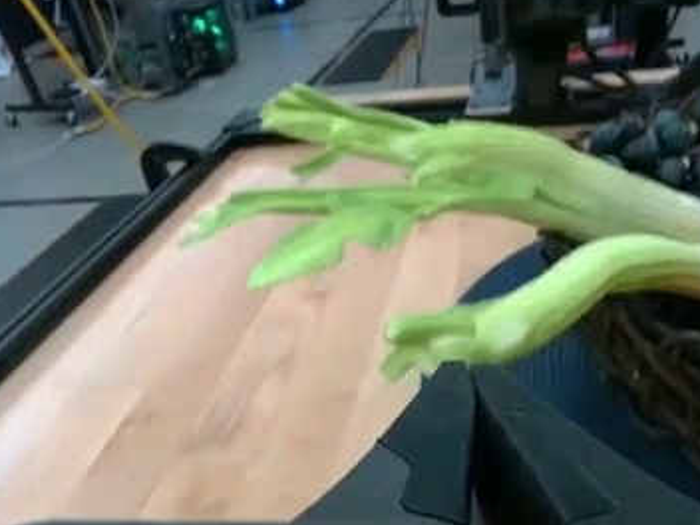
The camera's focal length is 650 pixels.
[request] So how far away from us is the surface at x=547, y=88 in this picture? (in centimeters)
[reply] about 67.4cm
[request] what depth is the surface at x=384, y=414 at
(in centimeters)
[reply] about 35.8cm
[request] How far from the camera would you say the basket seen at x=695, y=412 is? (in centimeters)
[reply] about 21.8cm
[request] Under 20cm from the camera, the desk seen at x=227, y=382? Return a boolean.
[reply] false
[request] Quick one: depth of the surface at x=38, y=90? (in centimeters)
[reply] about 461.9cm
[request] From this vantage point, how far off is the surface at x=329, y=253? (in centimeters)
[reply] about 22.0cm
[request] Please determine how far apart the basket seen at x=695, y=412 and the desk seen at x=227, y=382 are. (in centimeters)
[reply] about 27.9cm
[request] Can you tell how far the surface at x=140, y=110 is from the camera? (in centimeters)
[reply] about 445.4cm
